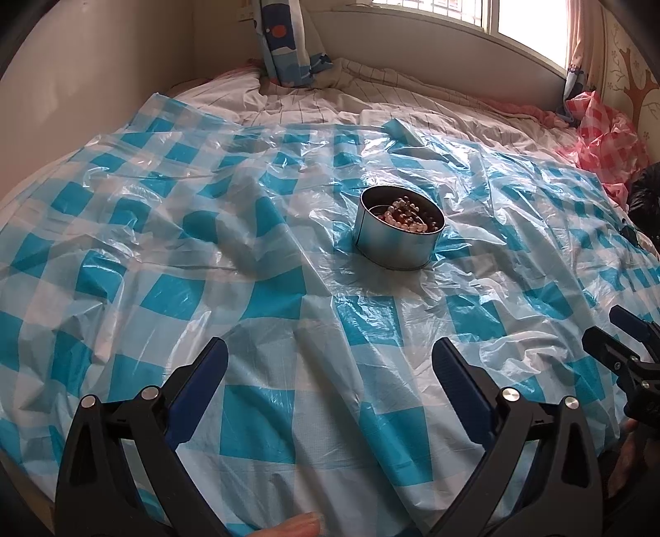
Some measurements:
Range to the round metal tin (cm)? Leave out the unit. 24.2
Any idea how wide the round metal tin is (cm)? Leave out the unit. 8.8
